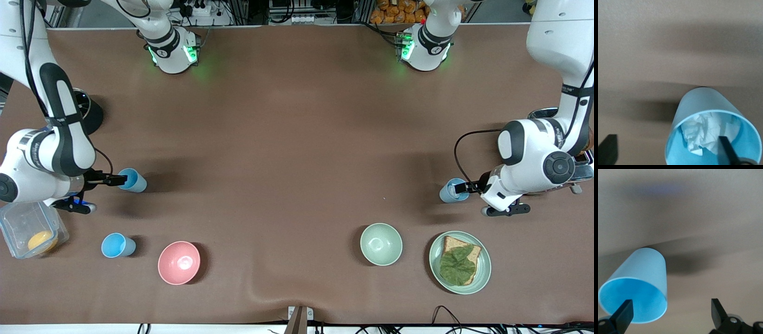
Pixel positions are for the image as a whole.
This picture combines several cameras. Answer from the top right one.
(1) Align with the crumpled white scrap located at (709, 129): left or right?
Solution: right
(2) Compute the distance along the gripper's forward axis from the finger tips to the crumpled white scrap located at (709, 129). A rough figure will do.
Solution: approximately 2 cm
